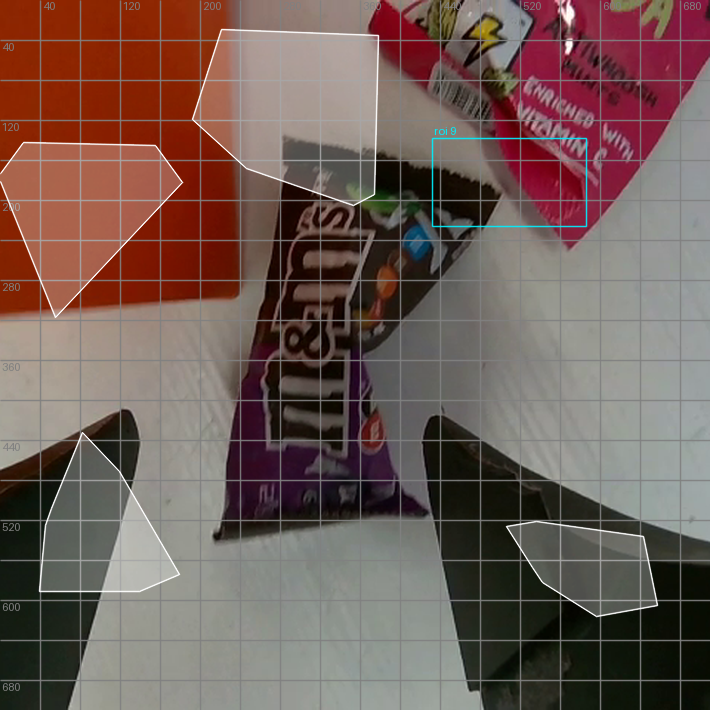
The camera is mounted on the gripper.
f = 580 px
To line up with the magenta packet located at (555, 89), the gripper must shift right.
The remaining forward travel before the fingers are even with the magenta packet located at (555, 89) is seven centimetres.
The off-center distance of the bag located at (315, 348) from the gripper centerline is one centimetre to the right.
